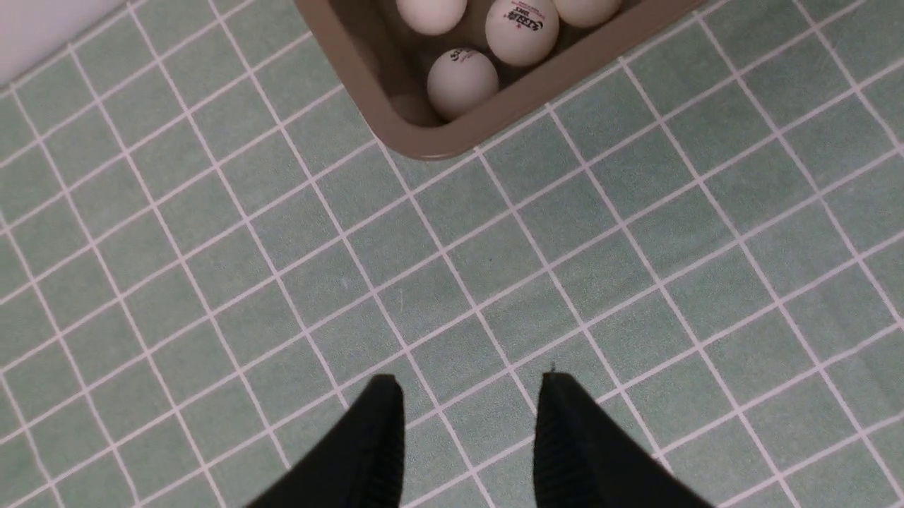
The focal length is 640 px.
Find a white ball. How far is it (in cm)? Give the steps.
Pixel: (462, 78)
Endpoints: (429, 99), (490, 60)
Size in pixels = sqrt((490 - 429)^2 + (99 - 60)^2) = 72 px
Actual size ≈ 3.8 cm
Distance from the camera = focal length * actual size / size in pixels = 640 * 3.8 / 72 = 33.8 cm
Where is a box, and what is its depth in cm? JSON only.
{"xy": [381, 55], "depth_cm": 32.8}
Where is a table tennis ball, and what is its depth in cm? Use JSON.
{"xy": [438, 22], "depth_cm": 35.4}
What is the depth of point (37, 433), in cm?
40.4
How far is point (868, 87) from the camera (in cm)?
34.4
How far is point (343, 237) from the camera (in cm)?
38.2
